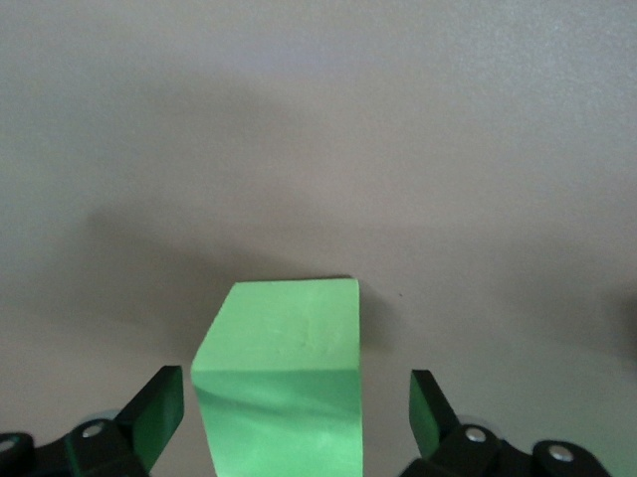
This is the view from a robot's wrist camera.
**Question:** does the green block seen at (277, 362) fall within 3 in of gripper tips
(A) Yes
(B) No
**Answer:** A

